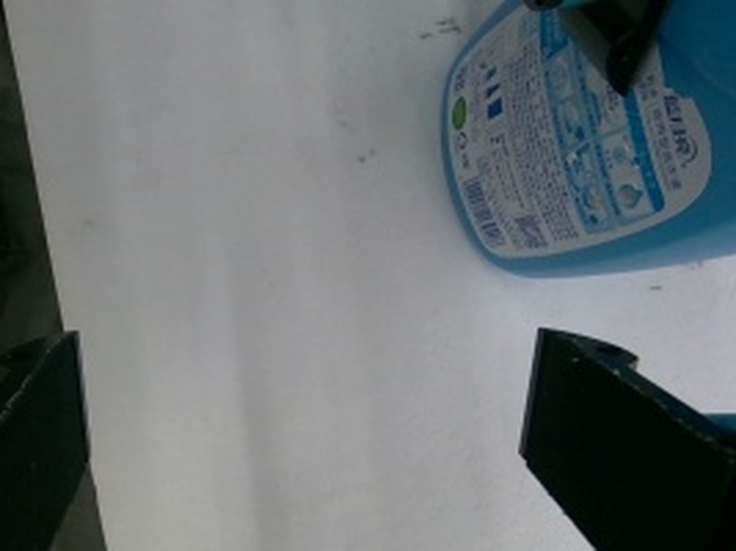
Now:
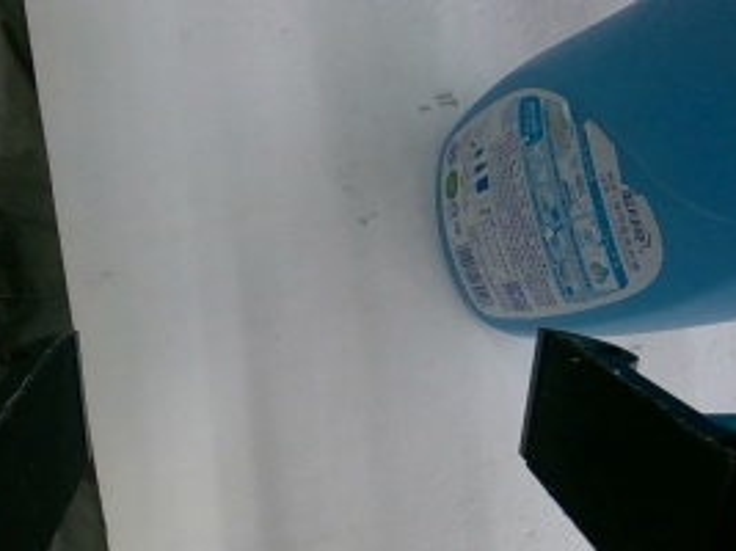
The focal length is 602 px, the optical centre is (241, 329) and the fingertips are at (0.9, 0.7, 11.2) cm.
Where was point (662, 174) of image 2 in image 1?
[719, 70]
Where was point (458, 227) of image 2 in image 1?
[467, 159]
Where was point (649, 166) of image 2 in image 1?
[701, 62]
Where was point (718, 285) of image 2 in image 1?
out of view
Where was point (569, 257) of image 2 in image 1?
[594, 181]
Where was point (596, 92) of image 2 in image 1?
out of view
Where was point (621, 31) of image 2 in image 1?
out of view
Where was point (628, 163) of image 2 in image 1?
[676, 61]
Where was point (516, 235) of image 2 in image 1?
[533, 162]
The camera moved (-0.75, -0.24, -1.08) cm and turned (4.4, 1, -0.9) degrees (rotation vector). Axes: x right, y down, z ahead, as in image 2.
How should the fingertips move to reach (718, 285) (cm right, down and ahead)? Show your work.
Same point in image 1: out of view, so can't triangulate
Estimated depth ≈ 13.5 cm
Right of the camera = (x − centre x) × depth / focal length = (718 − 241) × 13.5 / 602 = 10.7 cm
Down from the camera = (y − centre y) × depth / focal length = (285 − 329) × 13.5 / 602 = -1.0 cm
From the fingertips = (right, down, depth) − fingertips = (10.7, -1.0, 13.5) − (0.9, 0.7, 11.2) = (9.8, -1.7, 2.3) cm
Between the fingers? no
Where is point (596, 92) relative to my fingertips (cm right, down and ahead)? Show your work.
Same point in image 1: out of view, so can't triangulate
Estimated depth ≈ 14.7 cm
Right of the camera ≈ 8.8 cm
Down from the camera ≈ -5.9 cm
From the fingertips = (right, down, depth) − fingertips = (8.8, -5.9, 14.7) − (0.9, 0.7, 11.2) = (7.9, -6.6, 3.5) cm
Between the fingers? no
